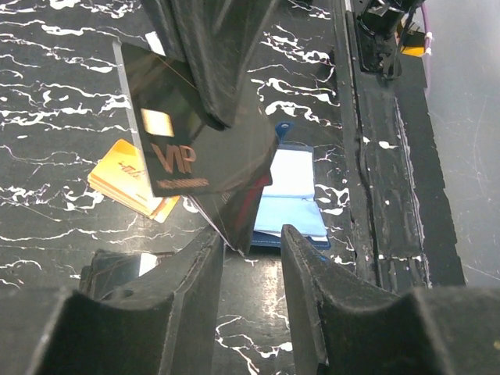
the black VIP card located at [208, 156] left or right of hand: left
the black VIP card located at [208, 156] ahead of fingertips along the tool axis: 1.9 cm
